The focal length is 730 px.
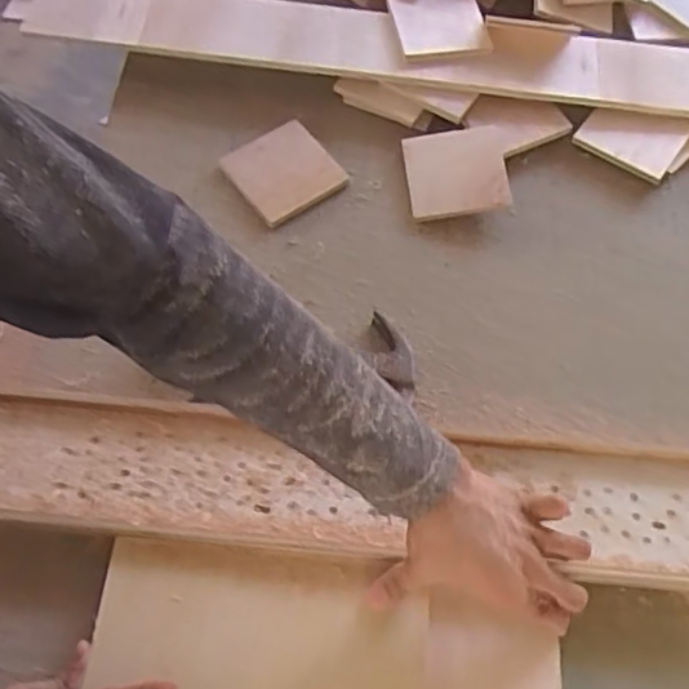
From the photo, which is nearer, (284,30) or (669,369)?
(669,369)

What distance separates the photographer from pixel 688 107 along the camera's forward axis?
30.20 inches

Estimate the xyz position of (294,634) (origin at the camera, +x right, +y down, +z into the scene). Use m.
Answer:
(-0.037, 0.214, 0.540)

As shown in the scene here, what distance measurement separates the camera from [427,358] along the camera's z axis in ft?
2.226

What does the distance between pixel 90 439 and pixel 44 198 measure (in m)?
0.323

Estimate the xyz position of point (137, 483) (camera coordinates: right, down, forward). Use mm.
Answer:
(-169, 113, 596)

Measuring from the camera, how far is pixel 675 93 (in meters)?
0.768

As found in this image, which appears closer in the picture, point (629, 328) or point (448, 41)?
point (629, 328)

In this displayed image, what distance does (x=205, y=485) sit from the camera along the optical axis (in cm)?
59.7

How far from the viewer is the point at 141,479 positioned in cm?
59.8

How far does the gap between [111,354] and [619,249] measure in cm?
49.7

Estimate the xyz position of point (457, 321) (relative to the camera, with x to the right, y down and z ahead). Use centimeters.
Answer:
(10.7, -2.1, 69.5)

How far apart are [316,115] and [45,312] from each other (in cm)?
48.5

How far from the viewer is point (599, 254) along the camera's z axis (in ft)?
2.360

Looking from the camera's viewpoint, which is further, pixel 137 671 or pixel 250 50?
pixel 250 50

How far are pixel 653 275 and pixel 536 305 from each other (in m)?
0.121

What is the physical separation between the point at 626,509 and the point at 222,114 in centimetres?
55.5

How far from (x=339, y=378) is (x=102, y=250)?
0.507 ft

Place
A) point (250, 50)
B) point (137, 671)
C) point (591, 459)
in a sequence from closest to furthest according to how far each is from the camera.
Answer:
point (137, 671)
point (591, 459)
point (250, 50)

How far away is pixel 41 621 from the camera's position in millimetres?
562

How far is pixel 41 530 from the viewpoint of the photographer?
0.587m

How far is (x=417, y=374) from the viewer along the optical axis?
65.4cm

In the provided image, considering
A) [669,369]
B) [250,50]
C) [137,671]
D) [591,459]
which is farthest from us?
[250,50]
